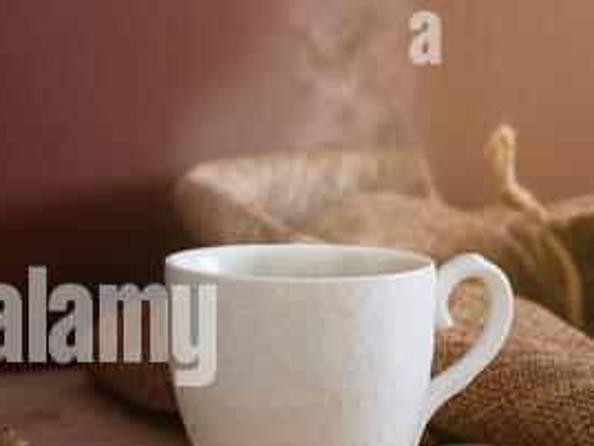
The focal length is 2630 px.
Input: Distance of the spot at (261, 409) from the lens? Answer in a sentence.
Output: The range from the camera to the spot at (261, 409) is 0.759 m.
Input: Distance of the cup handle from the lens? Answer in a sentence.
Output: The range from the camera to the cup handle is 0.791 m.
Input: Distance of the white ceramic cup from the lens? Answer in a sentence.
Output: The range from the camera to the white ceramic cup is 0.751 m.
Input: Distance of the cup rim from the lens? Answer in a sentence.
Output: The range from the camera to the cup rim is 0.789 m.
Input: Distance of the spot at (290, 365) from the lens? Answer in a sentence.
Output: The range from the camera to the spot at (290, 365) is 0.751 m.
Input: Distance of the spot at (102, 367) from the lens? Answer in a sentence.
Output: The range from the camera to the spot at (102, 367) is 1.009 m.
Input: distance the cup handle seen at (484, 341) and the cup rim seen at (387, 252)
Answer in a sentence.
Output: In the real scene, the cup handle seen at (484, 341) and the cup rim seen at (387, 252) are separated by 0.040 m, point to point.
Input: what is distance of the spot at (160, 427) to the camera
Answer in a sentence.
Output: Measured from the camera, the spot at (160, 427) is 0.980 m away.
